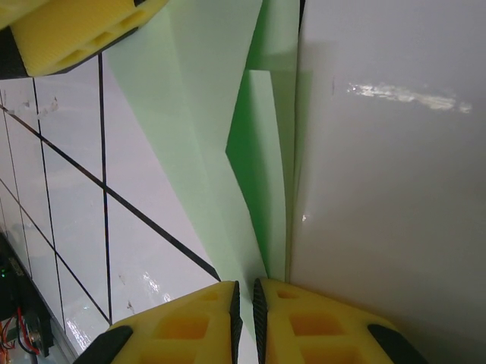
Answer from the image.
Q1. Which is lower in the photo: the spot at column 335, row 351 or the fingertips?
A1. the spot at column 335, row 351

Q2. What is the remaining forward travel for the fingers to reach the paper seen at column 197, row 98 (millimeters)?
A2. 29

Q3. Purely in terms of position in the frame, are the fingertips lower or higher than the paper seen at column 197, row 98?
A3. lower

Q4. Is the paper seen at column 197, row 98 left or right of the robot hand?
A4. left

